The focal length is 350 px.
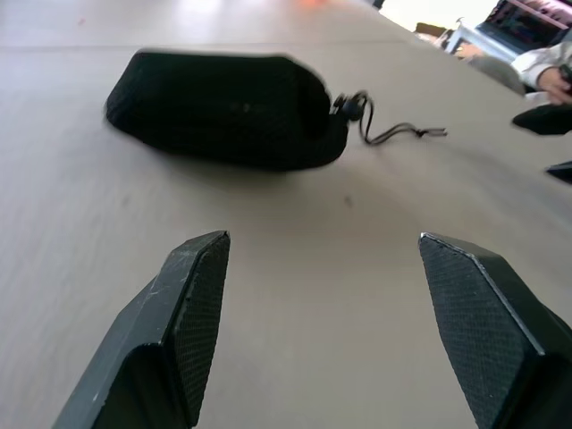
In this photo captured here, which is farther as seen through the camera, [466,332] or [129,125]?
[129,125]

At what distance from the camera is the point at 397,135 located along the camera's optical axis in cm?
31.4

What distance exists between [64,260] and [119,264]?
0.071 ft

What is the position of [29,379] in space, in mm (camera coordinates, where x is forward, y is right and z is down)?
(116, -85, 54)

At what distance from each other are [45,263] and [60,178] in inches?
2.16

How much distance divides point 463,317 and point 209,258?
5.8cm

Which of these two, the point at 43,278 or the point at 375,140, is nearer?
the point at 43,278

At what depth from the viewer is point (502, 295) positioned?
66 mm

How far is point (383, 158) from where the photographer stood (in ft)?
0.921

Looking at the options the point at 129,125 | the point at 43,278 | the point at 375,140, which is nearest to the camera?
the point at 43,278

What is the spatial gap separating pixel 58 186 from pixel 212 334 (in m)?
0.142

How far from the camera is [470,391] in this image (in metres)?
0.076

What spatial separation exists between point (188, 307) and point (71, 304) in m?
0.097

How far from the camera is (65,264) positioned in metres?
0.147

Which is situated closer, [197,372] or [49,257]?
[197,372]

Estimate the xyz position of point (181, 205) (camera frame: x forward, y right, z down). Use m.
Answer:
(0.186, -0.055, -0.006)

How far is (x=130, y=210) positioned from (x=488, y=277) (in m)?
0.159

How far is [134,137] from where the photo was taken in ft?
0.658

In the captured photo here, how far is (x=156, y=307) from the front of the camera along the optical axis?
6.4 centimetres

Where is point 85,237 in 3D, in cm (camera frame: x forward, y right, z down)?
(15.9, -9.1, 0.9)

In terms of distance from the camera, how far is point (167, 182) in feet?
0.637

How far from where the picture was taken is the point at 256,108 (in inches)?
7.28

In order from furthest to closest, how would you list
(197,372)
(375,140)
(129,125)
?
(375,140)
(129,125)
(197,372)
